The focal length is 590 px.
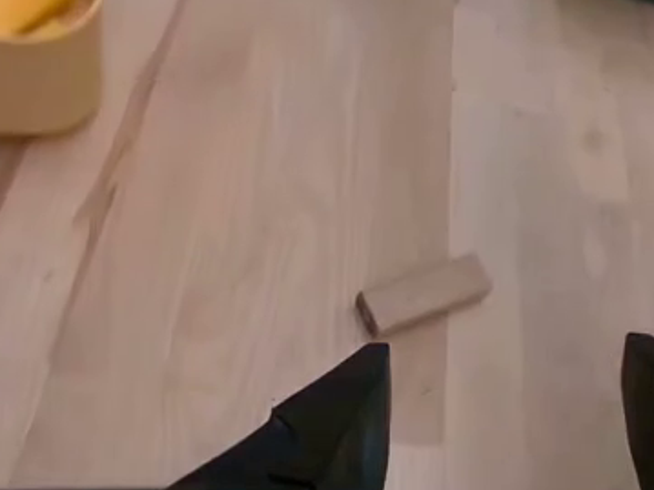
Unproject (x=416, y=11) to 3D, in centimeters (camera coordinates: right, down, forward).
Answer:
(7.0, -17.9, 45.4)

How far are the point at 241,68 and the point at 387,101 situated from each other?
9.6cm

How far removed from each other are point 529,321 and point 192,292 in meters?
0.190

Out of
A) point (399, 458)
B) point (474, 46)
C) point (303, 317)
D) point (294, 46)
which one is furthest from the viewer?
point (474, 46)

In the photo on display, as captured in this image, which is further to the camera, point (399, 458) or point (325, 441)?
point (399, 458)

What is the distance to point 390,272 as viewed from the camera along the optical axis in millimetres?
337

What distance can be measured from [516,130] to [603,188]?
0.076 metres

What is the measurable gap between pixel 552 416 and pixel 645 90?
30.9 cm

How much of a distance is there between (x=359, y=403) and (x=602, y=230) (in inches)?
13.95

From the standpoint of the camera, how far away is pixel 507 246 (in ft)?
1.182

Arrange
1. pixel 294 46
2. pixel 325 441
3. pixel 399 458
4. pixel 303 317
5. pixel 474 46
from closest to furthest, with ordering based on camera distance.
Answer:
pixel 325 441 < pixel 399 458 < pixel 303 317 < pixel 294 46 < pixel 474 46

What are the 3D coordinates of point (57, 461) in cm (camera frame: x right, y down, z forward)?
(-11.2, 9.2, 26.6)

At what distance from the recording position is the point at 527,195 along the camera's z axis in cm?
38.4

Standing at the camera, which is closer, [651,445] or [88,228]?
[651,445]

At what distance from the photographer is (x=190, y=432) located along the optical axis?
0.914 ft

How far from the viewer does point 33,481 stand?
0.856 ft

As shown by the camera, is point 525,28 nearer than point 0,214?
No

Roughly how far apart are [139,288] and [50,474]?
0.296 ft

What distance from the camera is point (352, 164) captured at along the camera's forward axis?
37.0 centimetres

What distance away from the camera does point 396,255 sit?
0.343 m

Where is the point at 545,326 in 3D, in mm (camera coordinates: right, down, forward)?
(131, 49, 336)

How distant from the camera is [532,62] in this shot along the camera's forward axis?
451mm

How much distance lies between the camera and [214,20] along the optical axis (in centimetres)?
40.8
